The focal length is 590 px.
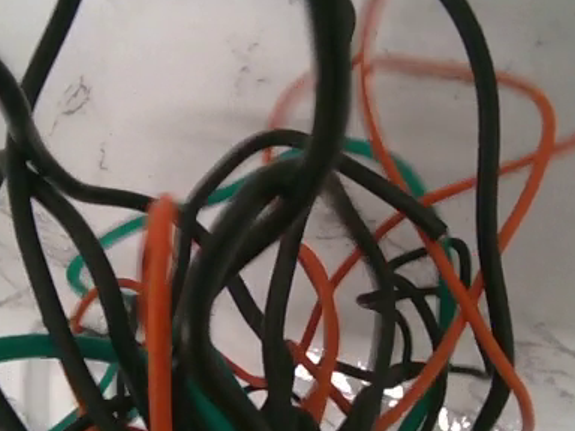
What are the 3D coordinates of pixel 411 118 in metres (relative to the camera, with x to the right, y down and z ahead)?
(0.025, -0.020, 0.126)

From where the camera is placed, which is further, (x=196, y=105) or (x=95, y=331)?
(x=95, y=331)

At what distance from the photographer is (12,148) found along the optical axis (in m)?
0.073

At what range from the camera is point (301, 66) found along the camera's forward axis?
5.34 inches

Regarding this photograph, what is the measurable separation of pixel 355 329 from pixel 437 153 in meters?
0.045

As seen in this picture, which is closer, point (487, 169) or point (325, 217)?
point (487, 169)

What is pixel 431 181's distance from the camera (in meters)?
0.126

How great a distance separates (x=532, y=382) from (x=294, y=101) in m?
0.080

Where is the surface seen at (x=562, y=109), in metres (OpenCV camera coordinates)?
(0.050, -0.019, 0.113)

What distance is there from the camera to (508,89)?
11.7 centimetres

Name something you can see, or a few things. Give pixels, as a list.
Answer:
- cables (271,271)

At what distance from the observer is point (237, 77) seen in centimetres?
14.4

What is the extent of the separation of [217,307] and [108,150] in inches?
2.14

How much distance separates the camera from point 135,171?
163 mm

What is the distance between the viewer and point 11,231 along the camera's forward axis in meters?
0.192

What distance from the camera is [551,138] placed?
0.375 feet

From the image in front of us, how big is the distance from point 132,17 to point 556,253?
0.116m

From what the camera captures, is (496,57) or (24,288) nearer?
(496,57)
